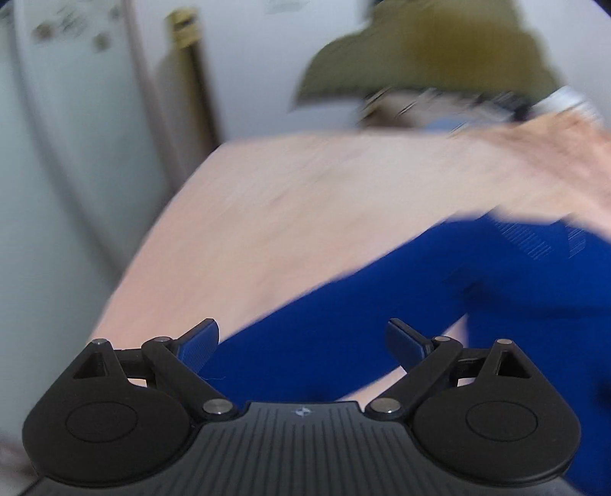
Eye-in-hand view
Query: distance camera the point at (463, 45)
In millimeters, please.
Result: About 1037 mm from the camera.
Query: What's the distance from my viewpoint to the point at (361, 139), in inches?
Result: Around 25.8 in.
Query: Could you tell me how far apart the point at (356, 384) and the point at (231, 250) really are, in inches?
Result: Around 9.6 in.
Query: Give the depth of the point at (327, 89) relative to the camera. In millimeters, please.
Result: Its depth is about 1170 mm.
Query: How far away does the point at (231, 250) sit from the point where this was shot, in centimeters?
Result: The point at (231, 250) sits about 38.8 cm away.
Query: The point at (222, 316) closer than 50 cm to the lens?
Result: yes
